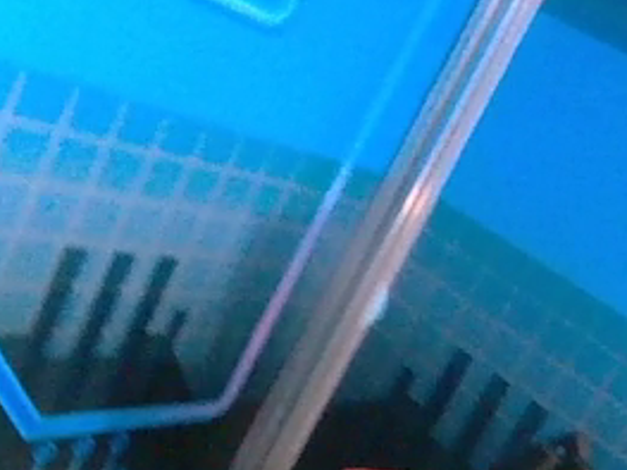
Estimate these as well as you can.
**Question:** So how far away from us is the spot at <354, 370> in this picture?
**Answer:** It's about 90.1 centimeters away.

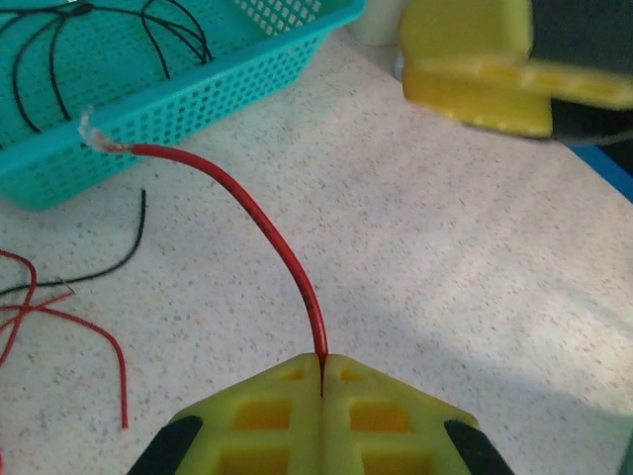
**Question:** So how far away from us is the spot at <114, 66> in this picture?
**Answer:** It's about 35.8 centimeters away.

